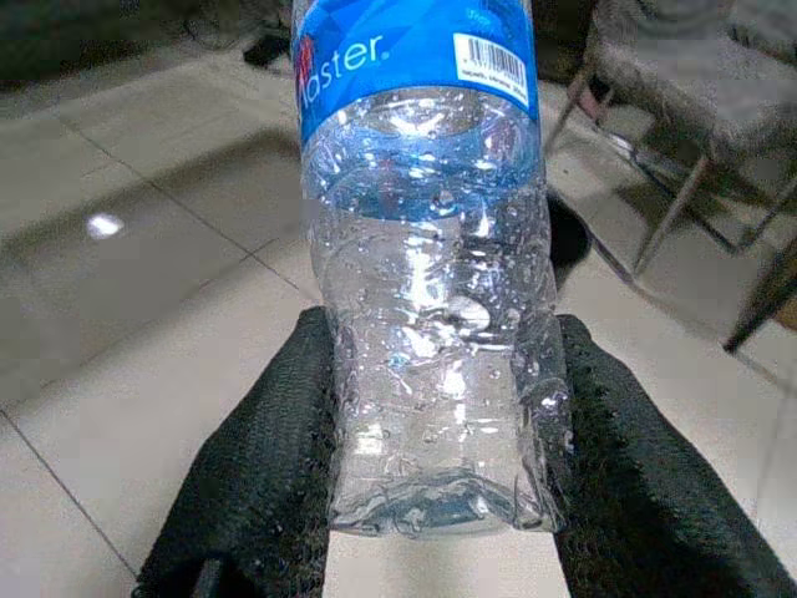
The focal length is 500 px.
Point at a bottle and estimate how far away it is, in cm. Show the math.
Position in the image: (430, 249)
Edges: (316, 274), (549, 256)
Size in the image = √((549 - 316)² + (274 - 256)²) = 234 px
True size ≈ 4.2 cm
Distance from the camera = focal length × true size / size in the image = 500 × 4.2 / 234 = 9.0 cm
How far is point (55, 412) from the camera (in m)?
0.862
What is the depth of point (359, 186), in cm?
8.6
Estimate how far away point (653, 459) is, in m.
0.061
